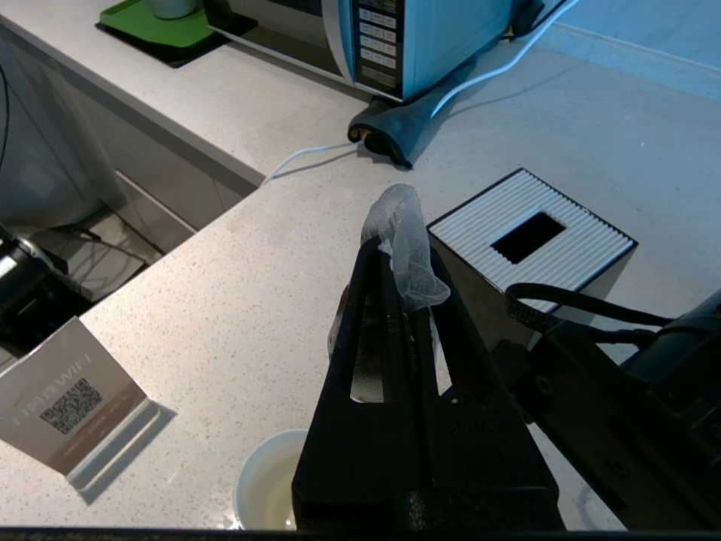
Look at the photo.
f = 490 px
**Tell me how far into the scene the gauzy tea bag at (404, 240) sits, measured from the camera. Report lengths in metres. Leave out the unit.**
0.118

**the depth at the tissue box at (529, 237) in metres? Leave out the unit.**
0.432

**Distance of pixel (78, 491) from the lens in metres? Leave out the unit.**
0.457

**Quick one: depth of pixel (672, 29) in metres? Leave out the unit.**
0.783

